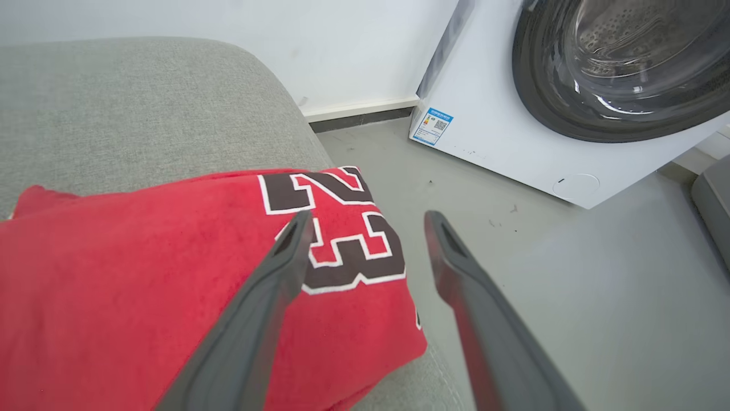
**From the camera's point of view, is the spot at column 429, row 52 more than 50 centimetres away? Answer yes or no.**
yes

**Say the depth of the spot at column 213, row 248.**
about 12.7 centimetres

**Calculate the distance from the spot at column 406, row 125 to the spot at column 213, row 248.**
about 70.9 centimetres

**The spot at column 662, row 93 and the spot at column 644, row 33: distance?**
about 11.8 centimetres

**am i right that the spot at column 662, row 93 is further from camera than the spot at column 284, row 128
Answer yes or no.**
yes

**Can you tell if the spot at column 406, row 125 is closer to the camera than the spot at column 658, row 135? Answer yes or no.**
no

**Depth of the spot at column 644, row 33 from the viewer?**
about 47.0 centimetres

